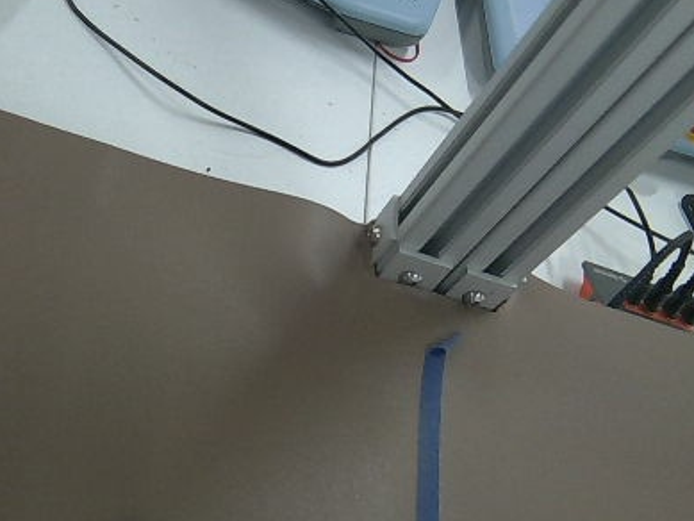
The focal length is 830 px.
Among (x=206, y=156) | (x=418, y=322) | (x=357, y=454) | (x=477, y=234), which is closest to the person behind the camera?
(x=357, y=454)

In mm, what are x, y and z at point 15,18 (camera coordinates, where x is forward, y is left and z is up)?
(531, 214, 156)

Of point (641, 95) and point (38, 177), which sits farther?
point (38, 177)

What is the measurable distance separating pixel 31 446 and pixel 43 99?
0.943 feet

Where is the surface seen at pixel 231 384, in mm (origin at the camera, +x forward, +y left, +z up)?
(327, 46, -50)

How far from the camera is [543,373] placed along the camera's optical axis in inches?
15.72

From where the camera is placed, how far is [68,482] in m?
0.28

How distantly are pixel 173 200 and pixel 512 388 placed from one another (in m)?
0.18

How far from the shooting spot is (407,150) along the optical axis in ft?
2.02

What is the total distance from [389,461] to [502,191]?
0.12 metres

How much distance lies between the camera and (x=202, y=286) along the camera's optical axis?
348 mm

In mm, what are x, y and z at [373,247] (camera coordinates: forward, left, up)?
(392, -12, 6)

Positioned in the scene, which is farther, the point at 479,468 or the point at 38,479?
the point at 479,468

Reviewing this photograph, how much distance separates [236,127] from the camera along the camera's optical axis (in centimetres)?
56.0

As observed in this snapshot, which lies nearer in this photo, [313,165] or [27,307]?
[27,307]

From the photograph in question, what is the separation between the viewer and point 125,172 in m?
0.37

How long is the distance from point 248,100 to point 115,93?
9.4 centimetres

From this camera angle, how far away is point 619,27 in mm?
282

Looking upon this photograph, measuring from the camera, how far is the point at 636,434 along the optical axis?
0.40 metres

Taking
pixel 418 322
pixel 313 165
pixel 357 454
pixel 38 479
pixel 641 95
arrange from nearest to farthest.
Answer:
1. pixel 38 479
2. pixel 641 95
3. pixel 357 454
4. pixel 418 322
5. pixel 313 165

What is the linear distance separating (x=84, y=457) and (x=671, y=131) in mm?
240

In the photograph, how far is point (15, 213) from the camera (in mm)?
331

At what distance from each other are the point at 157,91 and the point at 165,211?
21.1 centimetres
